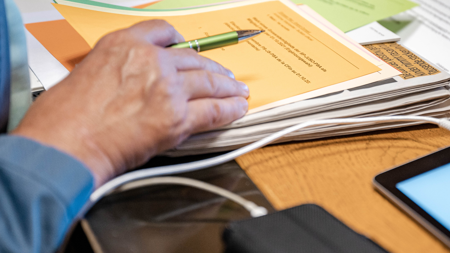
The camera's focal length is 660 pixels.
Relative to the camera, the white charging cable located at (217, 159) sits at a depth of 501mm.
